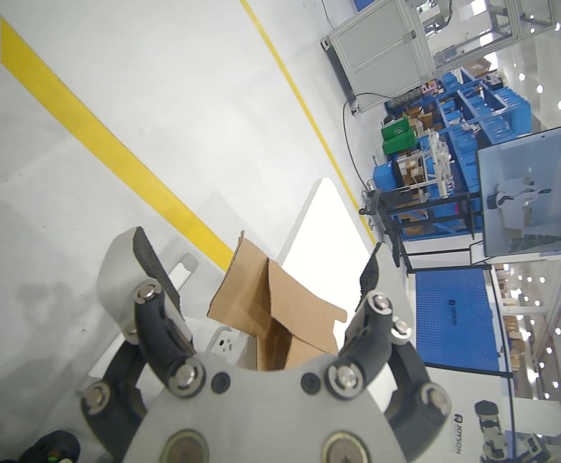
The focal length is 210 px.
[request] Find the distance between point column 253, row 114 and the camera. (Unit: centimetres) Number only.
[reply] 123.1
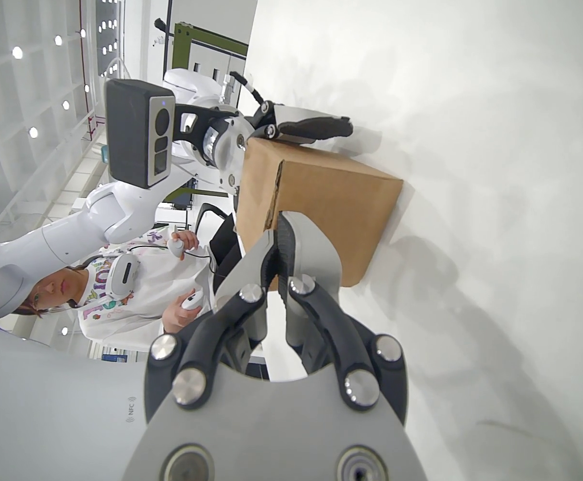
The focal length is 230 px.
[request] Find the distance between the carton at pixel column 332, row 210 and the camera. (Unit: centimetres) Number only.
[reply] 13.0
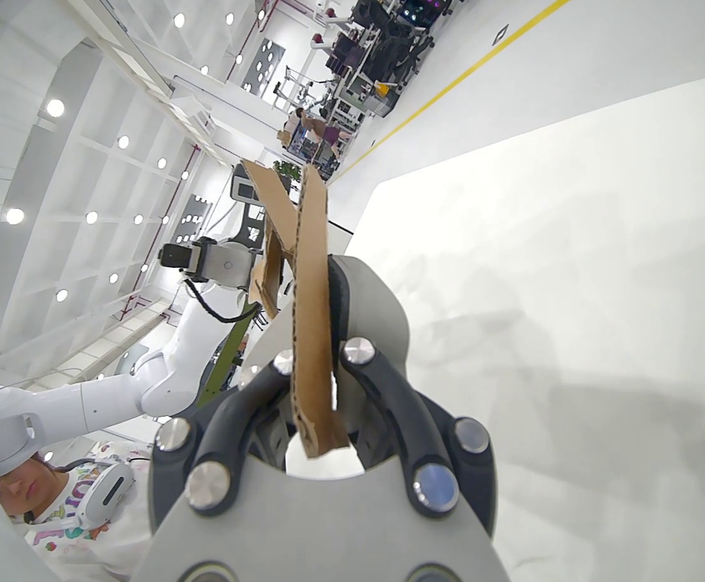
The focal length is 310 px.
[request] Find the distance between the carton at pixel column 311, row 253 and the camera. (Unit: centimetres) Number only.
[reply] 10.4
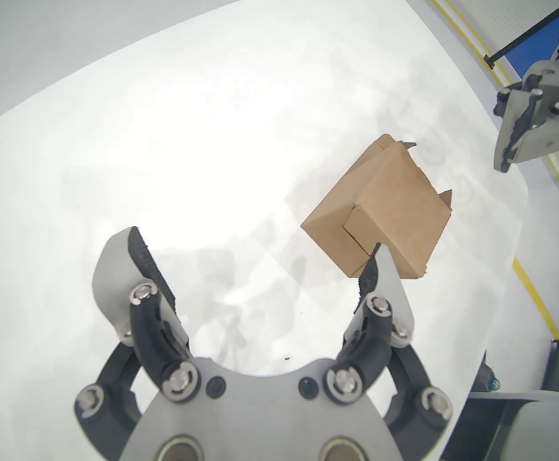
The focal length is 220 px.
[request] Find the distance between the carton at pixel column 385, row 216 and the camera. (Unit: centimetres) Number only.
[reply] 16.0
